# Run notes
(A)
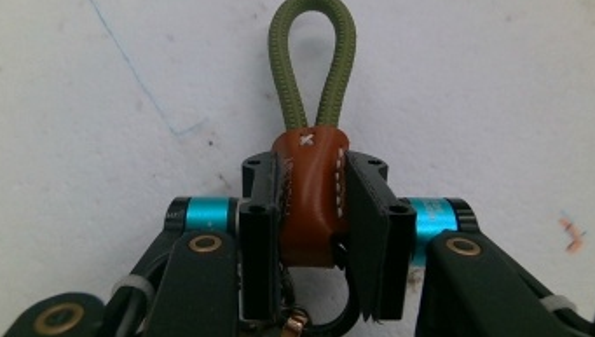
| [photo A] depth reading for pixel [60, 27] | 14.8 centimetres |
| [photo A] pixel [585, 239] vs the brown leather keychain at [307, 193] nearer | The brown leather keychain at [307, 193] |
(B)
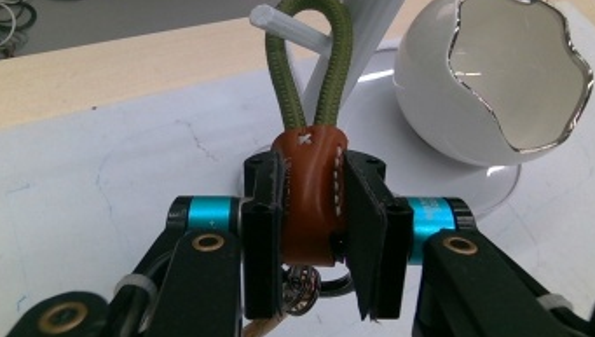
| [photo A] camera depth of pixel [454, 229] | 8.2 centimetres |
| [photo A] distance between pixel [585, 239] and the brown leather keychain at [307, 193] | 9.7 centimetres |
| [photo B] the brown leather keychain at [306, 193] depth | 9.0 centimetres |
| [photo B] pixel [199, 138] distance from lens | 27.0 centimetres |
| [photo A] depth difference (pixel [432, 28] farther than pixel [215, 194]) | 3.6 centimetres |
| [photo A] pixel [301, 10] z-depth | 12.9 centimetres |
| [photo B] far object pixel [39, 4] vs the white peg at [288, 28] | Pixel [39, 4] |
